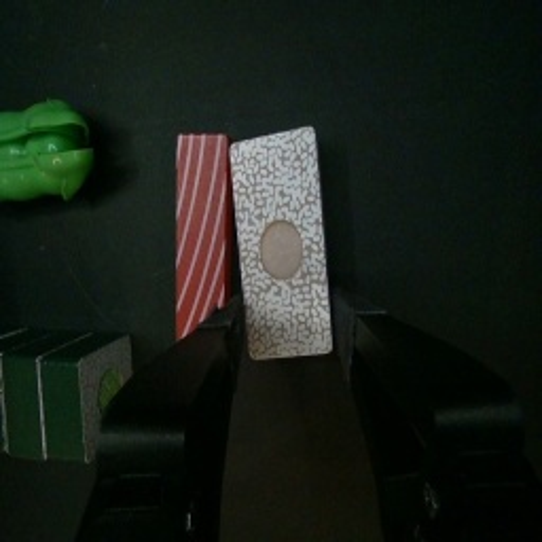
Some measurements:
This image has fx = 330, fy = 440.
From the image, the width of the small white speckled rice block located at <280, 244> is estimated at 3.5 cm.
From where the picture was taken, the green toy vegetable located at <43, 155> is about 14.6 cm away.
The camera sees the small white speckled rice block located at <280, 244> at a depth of 13.9 cm.
